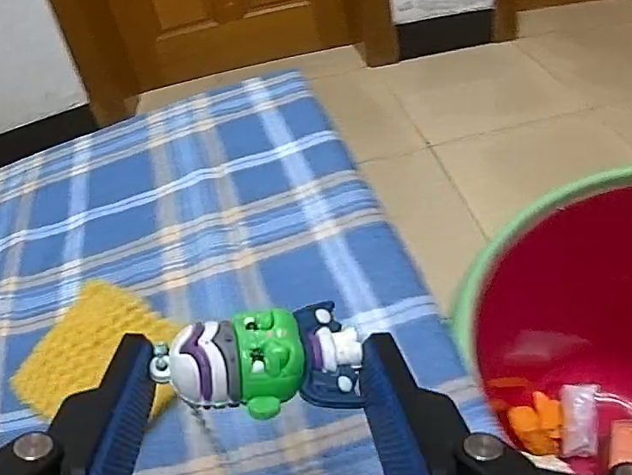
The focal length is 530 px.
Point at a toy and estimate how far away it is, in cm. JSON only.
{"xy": [255, 359], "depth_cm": 11.7}
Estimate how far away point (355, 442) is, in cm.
19.0
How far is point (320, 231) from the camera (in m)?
0.282
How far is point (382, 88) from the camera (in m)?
1.497
